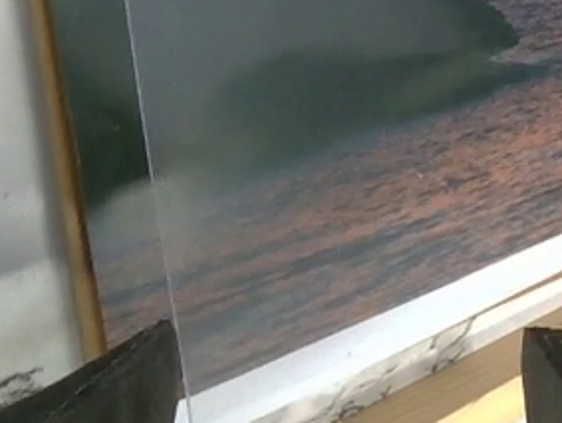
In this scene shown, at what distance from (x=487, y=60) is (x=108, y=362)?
0.486 ft

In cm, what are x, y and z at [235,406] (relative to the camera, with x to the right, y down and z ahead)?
(-1.2, 5.2, 21.0)

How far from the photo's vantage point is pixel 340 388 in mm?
239

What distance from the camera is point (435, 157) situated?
0.22m

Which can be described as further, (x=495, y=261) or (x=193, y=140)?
(x=495, y=261)

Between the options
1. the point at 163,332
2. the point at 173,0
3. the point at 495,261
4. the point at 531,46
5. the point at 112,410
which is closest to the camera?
the point at 112,410

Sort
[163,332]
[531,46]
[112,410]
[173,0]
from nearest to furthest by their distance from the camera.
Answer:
[112,410] → [163,332] → [173,0] → [531,46]

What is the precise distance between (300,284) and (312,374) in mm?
29

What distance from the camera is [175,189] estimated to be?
18.2 centimetres

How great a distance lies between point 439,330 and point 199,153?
0.11 m

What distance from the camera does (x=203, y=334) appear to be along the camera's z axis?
7.76 inches

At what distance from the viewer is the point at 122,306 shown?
18.2 centimetres

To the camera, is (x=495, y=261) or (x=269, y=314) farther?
(x=495, y=261)

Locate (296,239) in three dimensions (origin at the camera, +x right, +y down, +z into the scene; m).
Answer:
(0.004, 0.007, 0.205)

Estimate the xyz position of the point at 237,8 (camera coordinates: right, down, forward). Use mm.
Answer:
(-9, -44, 176)

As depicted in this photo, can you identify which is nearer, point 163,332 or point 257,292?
point 163,332

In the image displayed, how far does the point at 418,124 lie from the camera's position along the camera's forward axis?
21.6 cm

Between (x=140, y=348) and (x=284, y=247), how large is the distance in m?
0.08

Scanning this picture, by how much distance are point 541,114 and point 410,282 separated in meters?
0.07

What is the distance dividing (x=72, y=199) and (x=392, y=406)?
0.424 ft

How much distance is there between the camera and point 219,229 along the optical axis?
19.1 centimetres

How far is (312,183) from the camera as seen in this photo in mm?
202

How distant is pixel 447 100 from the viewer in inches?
8.64
